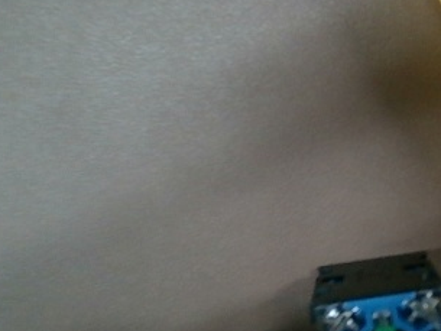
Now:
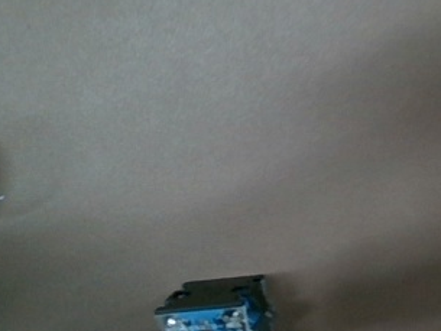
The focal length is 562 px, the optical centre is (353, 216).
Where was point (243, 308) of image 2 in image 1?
out of view
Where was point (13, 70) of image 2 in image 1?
out of view
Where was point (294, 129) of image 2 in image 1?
[67, 177]
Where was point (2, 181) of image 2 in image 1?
out of view
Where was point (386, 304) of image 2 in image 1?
out of view
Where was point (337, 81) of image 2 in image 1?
[117, 118]
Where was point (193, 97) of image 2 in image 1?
out of view
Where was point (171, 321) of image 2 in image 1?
out of view
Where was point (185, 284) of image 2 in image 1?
out of view
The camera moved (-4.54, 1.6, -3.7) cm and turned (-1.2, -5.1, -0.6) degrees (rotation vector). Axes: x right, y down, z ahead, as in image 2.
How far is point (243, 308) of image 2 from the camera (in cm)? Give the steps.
In image 1: out of view, so can't triangulate
Depth ≈ 19.5 cm
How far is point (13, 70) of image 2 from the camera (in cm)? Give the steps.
In image 1: out of view, so can't triangulate
Depth ≈ 20.3 cm
